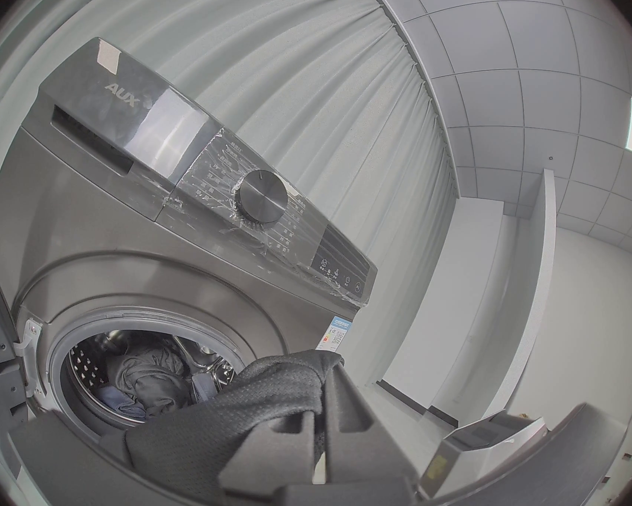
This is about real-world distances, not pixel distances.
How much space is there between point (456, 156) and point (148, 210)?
9.642ft

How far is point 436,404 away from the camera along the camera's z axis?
1.63 m

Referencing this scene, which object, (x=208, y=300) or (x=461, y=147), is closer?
(x=208, y=300)

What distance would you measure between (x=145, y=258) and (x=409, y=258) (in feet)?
5.92

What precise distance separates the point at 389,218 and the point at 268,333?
1.24 meters

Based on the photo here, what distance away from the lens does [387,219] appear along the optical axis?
1.28m

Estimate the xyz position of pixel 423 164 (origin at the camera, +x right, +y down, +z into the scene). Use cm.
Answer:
(96.9, -80.6, 152.3)

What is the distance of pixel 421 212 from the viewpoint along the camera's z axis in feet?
5.39

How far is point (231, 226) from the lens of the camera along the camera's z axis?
192 millimetres

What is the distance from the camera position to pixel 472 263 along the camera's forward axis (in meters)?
2.04

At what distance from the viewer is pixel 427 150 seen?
1.55 m

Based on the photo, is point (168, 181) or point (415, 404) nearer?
point (168, 181)

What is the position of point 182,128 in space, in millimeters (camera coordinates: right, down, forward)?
(-129, -122, 144)

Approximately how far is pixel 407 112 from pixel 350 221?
43.40 inches

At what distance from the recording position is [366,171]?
1.05 m

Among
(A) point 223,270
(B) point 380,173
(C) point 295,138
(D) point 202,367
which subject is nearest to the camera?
(A) point 223,270

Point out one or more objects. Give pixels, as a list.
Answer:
- cloth [254,399]

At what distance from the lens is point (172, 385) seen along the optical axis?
0.30 metres
